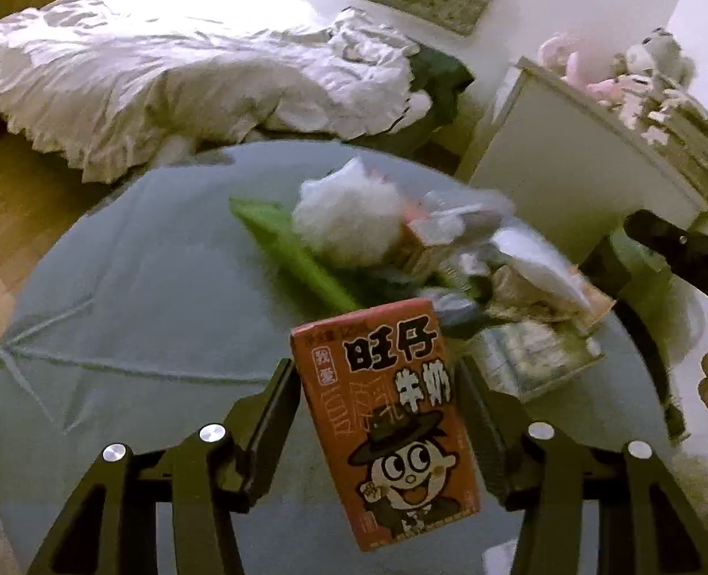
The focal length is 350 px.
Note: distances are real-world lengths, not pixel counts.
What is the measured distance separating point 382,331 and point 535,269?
195 millimetres

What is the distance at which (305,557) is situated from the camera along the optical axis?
120 millimetres

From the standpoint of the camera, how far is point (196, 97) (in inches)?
17.32

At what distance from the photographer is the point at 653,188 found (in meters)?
0.560

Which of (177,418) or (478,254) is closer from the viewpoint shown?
(177,418)

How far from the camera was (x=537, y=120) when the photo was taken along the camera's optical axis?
2.013 feet

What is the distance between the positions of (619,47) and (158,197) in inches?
79.66

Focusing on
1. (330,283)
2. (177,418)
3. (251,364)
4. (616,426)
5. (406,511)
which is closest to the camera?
(406,511)

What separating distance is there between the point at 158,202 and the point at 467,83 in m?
1.713

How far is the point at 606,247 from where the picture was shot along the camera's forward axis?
61.1 centimetres

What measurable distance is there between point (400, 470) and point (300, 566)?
0.257ft

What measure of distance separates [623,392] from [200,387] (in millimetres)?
359

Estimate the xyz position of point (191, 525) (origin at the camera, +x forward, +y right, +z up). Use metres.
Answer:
(0.048, -0.031, -0.044)

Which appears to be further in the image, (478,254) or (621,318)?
(621,318)

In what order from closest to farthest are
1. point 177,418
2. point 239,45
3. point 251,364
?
point 177,418 < point 251,364 < point 239,45

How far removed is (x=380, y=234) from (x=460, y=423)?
0.427 feet

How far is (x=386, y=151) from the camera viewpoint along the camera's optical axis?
96.0 centimetres

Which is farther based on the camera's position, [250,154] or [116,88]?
[116,88]

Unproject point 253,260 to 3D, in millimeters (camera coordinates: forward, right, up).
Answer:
(226, -67, 18)

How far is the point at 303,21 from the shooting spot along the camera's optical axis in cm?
144.3

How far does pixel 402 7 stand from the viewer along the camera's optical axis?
1.427 meters

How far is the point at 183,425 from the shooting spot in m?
0.142

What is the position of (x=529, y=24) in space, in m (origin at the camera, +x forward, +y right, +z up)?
(1.228, 0.864, 1.335)
